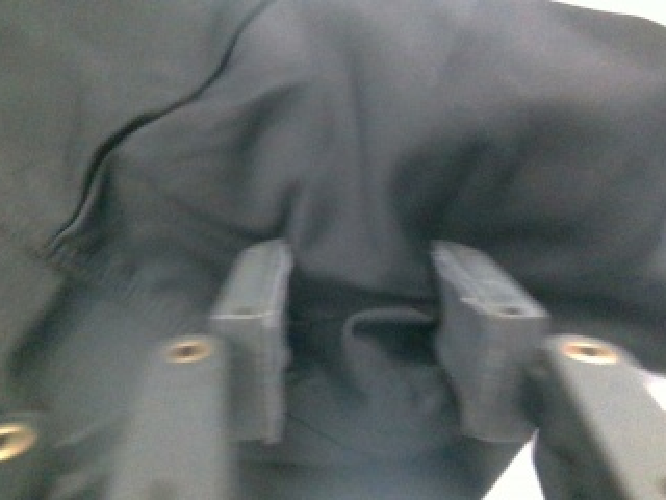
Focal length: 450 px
Prompt: Report the depth value at the cloth at (398, 126). [millimeters] Tell me briefly.
Response: Roughly 136 millimeters from the viewpoint.

Prompt: Which of these two is further from the camera: the spot at (273, 165), the spot at (515, 388)? Tell me briefly.
Response: That's the spot at (273, 165).

Prompt: Estimate the distance from the camera to the spot at (623, 396). [millimeters] Tell me briefly.
Response: It's roughly 64 millimeters from the lens.

Prompt: What distance is the spot at (639, 230) from the camera at? [millimeters] Tell me briefly.
Response: Somewhere near 134 millimeters.

Prompt: Calculate the distance from the spot at (273, 165) to the cloth at (398, 126). [millimeters] Tell me briefly.
Response: Looks like 42 millimeters.

Prompt: Would you say the spot at (450, 167) lies more than 62 millimeters from where the camera is?
Response: yes

